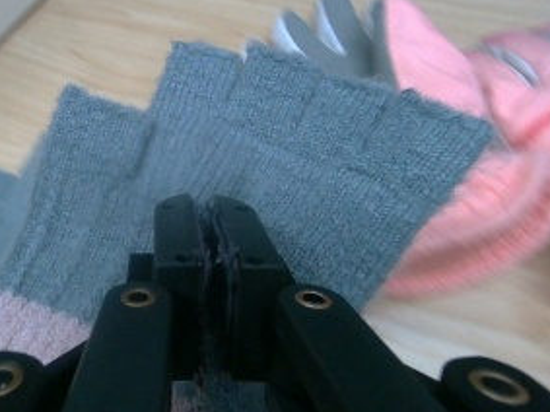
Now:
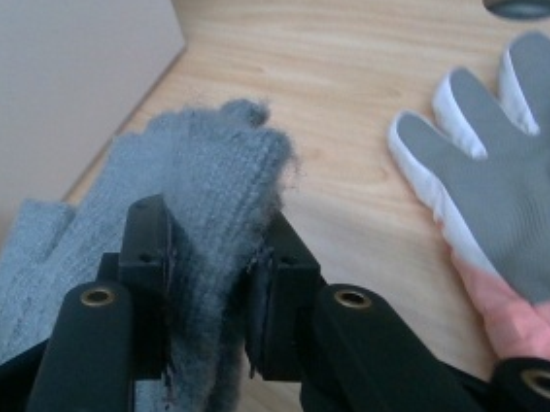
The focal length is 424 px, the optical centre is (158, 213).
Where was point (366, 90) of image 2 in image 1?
[218, 31]
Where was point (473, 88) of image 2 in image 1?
[298, 23]
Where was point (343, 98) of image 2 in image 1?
[199, 37]
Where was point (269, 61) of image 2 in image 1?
[133, 6]
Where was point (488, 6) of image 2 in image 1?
out of view
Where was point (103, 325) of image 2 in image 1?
on the gripper
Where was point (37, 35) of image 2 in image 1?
out of view
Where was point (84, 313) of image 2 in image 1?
on the gripper
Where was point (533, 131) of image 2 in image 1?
[339, 49]
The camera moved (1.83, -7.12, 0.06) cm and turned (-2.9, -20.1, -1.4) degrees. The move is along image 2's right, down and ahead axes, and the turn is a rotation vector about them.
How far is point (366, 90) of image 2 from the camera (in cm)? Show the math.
Same point in image 1: (218, 31)
Lens distortion: small
Corrected for the turn = (218, 31) rotated by (2.9, 20.1, 1.4) degrees = (395, -17)
Shift in y = -17 - 90 = -107 px
Pixels from centre = -17 - 213 = -230 px
Depth = (focal length * move down - pixels from centre * move ahead) / shift = (424 * (-7.12) - (-230) * 0.06) / (-107) = (-3018.88 - (-13.8)) / (-107) = -3005.08 / (-107) = 28.1 cm
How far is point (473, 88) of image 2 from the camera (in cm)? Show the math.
Same point in image 1: (298, 23)
Lens distortion: small
Corrected for the turn = (298, 23) rotated by (2.9, 20.1, 1.4) degrees = (508, -42)
Shift in y = -42 - 88 = -130 px
Pixels from centre = -42 - 213 = -255 px
Depth = (focal length * move down - pixels from centre * move ahead) / shift = (424 * (-7.12) - (-255) * 0.06) / (-130) = (-3018.88 - (-15.3)) / (-130) = -3003.58 / (-130) = 23.1 cm
